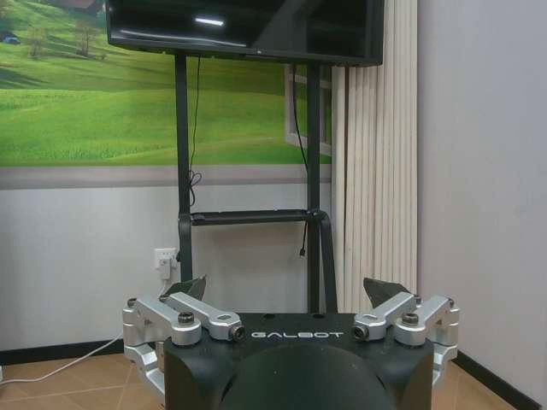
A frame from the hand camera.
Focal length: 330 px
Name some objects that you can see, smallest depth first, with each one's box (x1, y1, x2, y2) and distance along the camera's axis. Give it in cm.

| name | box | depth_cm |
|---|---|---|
| black television | [106, 0, 384, 66] | 118.2 |
| green landscape mural | [0, 0, 302, 167] | 124.2 |
| white power plug | [155, 248, 177, 280] | 135.0 |
| black metal tv stand | [175, 55, 338, 313] | 138.5 |
| beige curtain | [332, 0, 417, 312] | 139.0 |

